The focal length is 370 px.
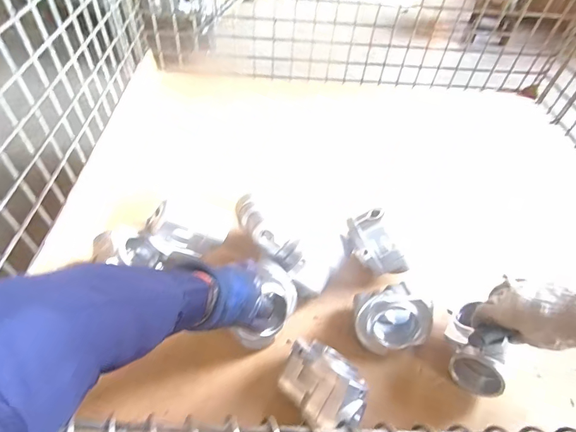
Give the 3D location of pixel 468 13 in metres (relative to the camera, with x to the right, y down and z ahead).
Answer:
(0.487, -0.547, 0.996)

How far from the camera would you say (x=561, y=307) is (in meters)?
0.441

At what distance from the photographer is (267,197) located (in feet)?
3.487

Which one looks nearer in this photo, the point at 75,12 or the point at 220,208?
the point at 75,12

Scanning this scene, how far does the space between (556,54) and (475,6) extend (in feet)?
1.021

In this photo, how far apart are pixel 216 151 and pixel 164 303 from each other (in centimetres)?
76.8

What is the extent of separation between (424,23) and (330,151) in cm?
43.5

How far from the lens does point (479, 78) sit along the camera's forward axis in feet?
3.755

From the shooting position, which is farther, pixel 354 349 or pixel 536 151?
pixel 536 151

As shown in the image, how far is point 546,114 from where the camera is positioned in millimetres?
1104

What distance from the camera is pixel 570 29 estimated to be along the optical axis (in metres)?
1.022

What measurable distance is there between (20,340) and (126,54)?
87.2cm

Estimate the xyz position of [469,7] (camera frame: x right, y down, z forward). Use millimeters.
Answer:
(486, -556, 986)

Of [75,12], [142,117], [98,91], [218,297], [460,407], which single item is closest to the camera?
[218,297]

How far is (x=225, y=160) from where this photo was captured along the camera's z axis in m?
1.045

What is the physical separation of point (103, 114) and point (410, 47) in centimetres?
83.6

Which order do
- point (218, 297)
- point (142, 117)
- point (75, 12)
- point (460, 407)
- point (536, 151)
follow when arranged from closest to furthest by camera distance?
1. point (218, 297)
2. point (460, 407)
3. point (75, 12)
4. point (142, 117)
5. point (536, 151)

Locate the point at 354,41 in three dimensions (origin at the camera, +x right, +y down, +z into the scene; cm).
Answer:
(18.6, -49.2, 103.9)

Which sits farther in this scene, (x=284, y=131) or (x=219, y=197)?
(x=284, y=131)

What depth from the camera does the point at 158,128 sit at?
0.931 metres

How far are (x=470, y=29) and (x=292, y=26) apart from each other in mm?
496

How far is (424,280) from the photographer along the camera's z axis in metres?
1.057

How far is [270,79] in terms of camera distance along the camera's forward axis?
1.122m
